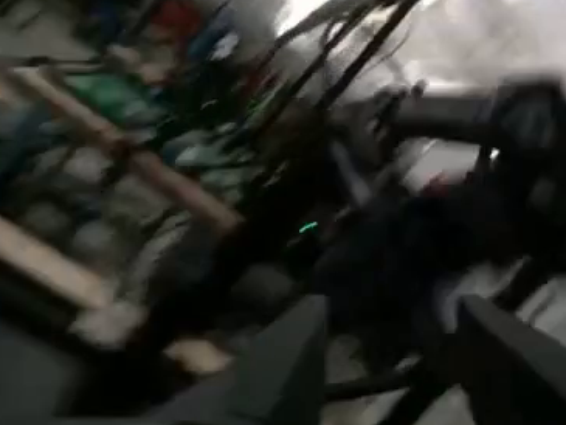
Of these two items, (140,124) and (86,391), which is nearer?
(86,391)

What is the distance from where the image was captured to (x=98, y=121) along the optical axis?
63.13 inches

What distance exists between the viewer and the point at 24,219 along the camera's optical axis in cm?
223.8

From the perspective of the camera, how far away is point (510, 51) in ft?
9.44

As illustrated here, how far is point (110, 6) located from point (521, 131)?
5.20 meters

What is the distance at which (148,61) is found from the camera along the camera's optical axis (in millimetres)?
2275

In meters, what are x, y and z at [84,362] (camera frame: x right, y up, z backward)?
(-0.232, -0.178, -0.624)

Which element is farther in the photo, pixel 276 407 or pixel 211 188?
pixel 211 188

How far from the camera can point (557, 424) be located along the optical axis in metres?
0.06

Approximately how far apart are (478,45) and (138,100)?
2018mm

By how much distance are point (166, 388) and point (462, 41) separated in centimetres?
290.3

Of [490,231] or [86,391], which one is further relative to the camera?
[86,391]

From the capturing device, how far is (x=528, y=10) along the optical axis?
9.163 ft

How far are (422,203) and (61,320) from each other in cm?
50.5

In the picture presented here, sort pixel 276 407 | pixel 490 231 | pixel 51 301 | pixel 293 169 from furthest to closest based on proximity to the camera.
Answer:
1. pixel 51 301
2. pixel 293 169
3. pixel 490 231
4. pixel 276 407

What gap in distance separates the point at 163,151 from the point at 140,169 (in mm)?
196

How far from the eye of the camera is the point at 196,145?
6.445ft

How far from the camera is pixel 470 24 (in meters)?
2.93

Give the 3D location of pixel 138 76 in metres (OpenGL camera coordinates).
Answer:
(-0.602, 0.575, -2.262)

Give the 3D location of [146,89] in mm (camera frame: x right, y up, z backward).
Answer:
(-564, 518, -2238)

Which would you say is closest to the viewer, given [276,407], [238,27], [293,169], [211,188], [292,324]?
[276,407]

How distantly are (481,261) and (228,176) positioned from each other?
1707 mm

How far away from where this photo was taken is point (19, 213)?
218.3cm
